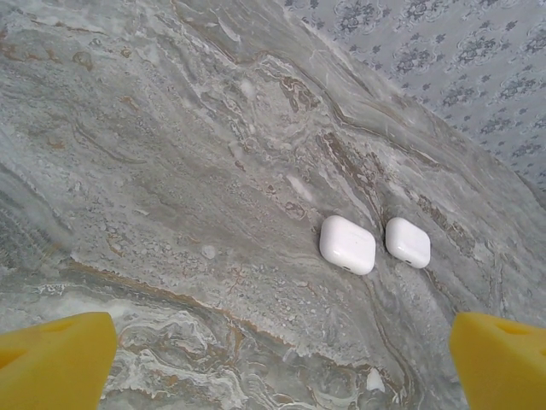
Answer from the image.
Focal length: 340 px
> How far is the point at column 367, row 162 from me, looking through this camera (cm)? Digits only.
39.3
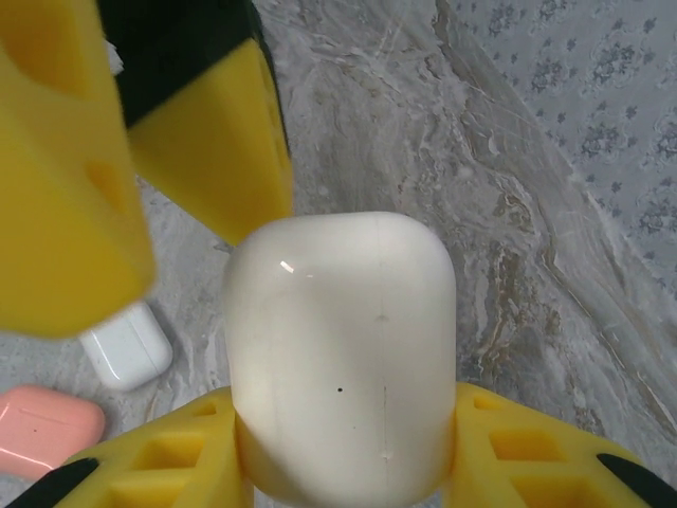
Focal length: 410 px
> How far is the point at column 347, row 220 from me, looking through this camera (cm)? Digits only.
7.7
